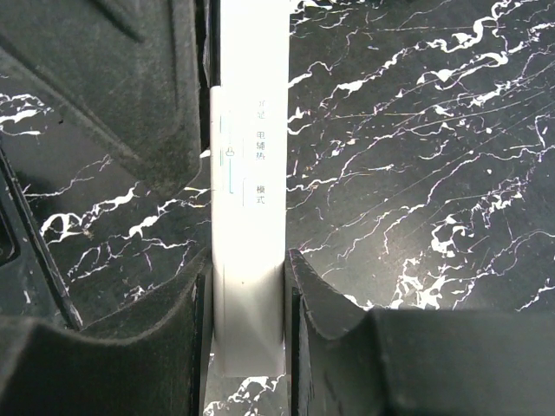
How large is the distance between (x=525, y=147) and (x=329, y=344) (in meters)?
0.44

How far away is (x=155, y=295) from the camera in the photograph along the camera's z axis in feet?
0.31

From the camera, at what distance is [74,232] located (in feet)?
1.11

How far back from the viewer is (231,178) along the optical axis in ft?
0.39

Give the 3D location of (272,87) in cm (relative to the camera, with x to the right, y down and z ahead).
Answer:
(-0.1, -3.7, 11.5)

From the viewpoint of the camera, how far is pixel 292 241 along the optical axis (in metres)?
0.35

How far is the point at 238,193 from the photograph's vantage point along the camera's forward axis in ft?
0.39

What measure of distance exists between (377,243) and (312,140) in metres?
0.12

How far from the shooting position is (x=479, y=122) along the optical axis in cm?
41.0

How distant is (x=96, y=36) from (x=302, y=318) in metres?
0.08

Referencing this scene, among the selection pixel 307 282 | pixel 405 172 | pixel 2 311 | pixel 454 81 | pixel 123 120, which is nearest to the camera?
pixel 123 120

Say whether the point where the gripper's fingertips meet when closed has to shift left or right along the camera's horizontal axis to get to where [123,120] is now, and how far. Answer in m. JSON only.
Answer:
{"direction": "left", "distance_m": 0.023}

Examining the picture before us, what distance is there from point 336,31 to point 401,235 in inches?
9.66

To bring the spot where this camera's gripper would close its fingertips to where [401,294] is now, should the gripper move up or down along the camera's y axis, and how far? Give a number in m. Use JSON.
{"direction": "down", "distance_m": 0.060}

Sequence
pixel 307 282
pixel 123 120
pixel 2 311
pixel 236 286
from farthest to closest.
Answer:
1. pixel 2 311
2. pixel 236 286
3. pixel 307 282
4. pixel 123 120

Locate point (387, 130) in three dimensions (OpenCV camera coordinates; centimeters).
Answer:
(11.5, -8.1, 39.8)

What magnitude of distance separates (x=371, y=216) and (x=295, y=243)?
80 millimetres

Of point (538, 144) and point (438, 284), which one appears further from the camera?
point (538, 144)

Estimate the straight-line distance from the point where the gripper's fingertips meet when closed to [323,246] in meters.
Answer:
0.21

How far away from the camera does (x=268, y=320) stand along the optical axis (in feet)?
0.42

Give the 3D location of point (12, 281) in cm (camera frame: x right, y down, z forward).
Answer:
(-23.4, 6.5, 32.3)

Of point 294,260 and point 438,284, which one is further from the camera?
point 438,284

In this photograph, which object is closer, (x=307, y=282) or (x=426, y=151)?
(x=307, y=282)

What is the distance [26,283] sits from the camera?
0.32 meters

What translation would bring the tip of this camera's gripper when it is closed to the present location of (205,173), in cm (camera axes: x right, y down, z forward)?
(-6.0, -5.2, 21.7)

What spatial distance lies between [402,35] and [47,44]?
447 mm

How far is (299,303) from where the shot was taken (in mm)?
100
